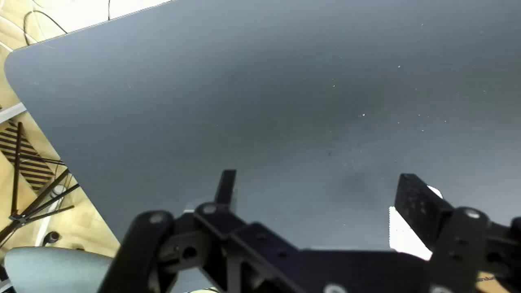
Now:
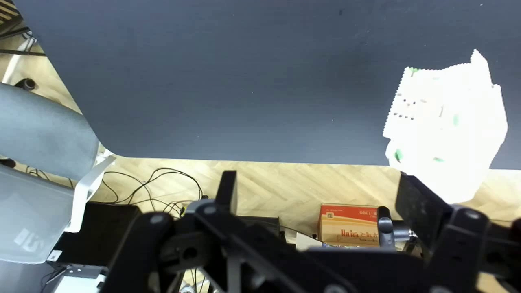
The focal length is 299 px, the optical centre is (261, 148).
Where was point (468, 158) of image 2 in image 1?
hidden
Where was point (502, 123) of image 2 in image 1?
hidden
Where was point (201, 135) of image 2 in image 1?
hidden
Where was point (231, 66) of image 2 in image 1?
[258, 204]
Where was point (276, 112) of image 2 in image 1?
[300, 229]
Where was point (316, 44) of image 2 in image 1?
[319, 176]
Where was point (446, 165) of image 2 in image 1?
hidden
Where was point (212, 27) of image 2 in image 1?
[240, 182]
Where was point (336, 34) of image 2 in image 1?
[331, 167]
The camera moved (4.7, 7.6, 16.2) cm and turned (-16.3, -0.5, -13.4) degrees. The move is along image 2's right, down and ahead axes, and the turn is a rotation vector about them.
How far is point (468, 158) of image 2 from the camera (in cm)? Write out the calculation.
Match in image 1: hidden, so can't triangulate
Estimated depth ≈ 25.2 cm
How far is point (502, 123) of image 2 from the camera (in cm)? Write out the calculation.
Match in image 1: hidden, so can't triangulate
Estimated depth ≈ 25.2 cm
